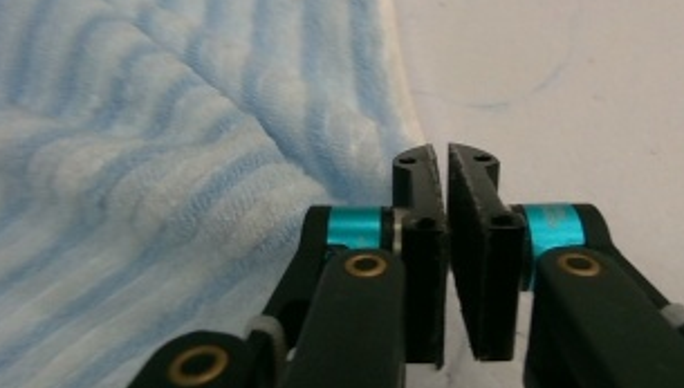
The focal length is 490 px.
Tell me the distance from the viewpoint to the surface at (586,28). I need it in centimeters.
About 16.6 centimeters.
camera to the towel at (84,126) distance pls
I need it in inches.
Around 6.0 inches.
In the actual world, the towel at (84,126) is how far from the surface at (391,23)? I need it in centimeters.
Roughly 10.4 centimeters in a straight line.
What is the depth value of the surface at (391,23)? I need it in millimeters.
I'd estimate 170 millimeters.
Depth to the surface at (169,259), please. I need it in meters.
Maybe 0.119 meters.
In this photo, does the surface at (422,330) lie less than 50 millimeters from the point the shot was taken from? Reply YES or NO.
NO
